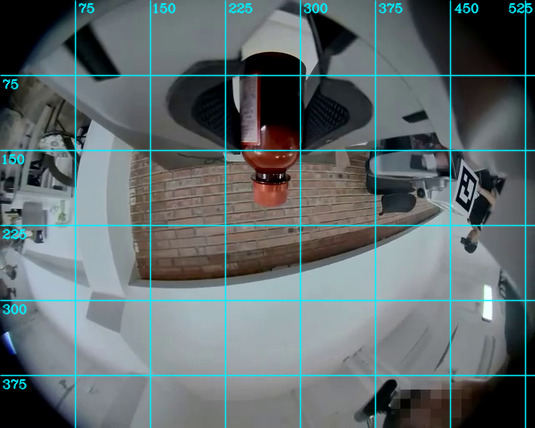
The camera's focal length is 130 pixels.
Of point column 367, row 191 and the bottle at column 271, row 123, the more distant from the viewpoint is point column 367, row 191.
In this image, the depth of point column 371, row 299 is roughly 84 cm.
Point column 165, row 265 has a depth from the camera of 65 cm.
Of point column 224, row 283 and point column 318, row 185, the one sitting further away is point column 318, row 185.
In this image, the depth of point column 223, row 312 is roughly 59 cm.
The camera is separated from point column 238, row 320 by 61 cm.
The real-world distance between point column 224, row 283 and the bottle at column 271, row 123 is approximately 75 cm.
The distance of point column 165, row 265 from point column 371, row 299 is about 169 cm.
